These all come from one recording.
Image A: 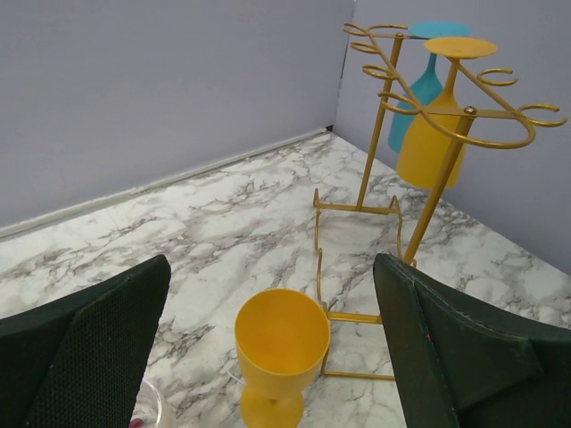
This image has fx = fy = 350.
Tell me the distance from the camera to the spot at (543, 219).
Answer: ~66.0 centimeters
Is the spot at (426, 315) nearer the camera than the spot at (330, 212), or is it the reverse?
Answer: The spot at (426, 315)
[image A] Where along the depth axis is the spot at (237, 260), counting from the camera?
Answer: ~56.9 centimeters
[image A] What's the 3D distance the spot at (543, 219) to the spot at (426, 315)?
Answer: ~72.1 centimeters
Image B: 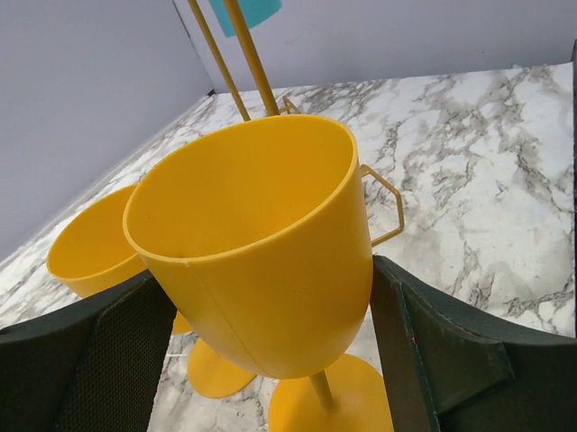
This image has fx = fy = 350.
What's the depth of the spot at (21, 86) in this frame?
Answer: ~57.2 centimeters
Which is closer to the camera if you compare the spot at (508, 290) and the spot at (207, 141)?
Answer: The spot at (207, 141)
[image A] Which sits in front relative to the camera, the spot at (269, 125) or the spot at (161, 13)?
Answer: The spot at (161, 13)
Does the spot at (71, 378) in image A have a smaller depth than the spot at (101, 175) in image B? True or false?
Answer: True
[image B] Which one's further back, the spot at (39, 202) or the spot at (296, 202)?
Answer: The spot at (39, 202)
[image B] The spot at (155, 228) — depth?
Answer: ~12.8 centimeters
